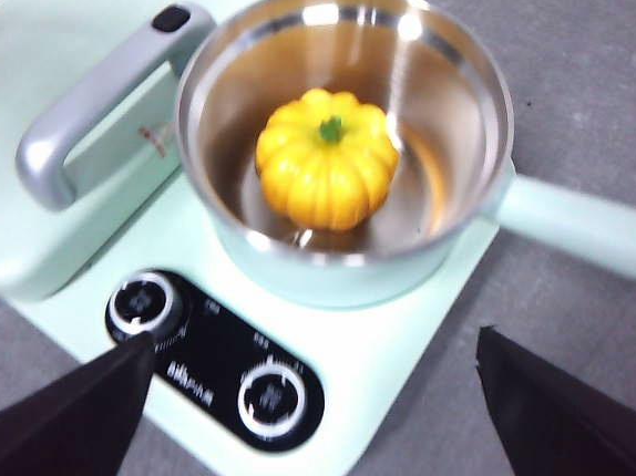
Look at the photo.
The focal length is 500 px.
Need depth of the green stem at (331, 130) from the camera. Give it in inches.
10.2 in
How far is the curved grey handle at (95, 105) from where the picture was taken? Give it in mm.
250 mm
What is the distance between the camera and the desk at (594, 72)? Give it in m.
0.421 m
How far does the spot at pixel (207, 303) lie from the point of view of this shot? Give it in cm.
28.3 cm
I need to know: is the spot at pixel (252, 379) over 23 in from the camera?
no
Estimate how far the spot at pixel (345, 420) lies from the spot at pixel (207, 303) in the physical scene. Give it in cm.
9.8 cm
